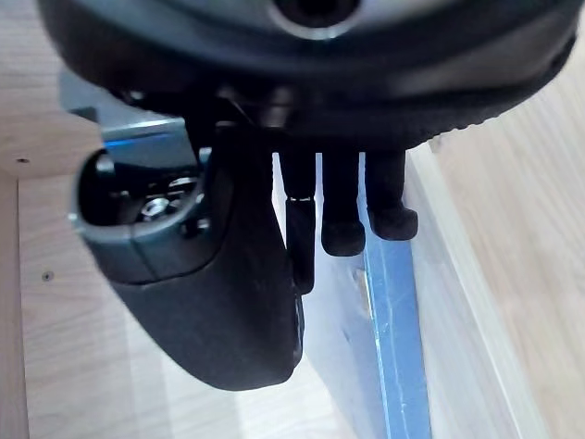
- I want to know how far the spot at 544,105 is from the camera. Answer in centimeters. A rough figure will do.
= 43
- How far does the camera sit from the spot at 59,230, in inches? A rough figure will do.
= 16
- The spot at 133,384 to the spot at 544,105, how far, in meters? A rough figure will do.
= 0.73
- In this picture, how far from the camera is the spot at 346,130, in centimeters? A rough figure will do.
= 6
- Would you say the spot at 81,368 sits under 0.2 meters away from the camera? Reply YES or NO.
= NO
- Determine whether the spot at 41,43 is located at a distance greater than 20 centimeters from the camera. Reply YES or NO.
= YES
